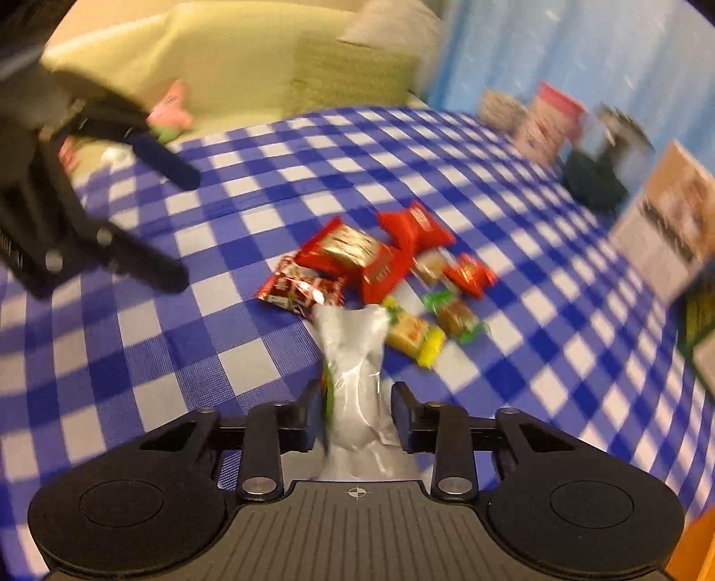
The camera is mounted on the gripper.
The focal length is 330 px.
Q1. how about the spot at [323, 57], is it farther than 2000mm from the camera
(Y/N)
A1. N

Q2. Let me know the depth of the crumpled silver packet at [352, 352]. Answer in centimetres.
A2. I'd estimate 14.3cm.

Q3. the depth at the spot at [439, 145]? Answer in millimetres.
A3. It's roughly 377mm from the lens.

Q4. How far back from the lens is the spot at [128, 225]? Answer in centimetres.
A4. Somewhere near 19.3cm.

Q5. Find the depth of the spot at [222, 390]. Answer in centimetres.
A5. The depth is 14.5cm.

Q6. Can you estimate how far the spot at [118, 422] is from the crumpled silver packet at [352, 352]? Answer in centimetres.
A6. I'd say 11.6cm.

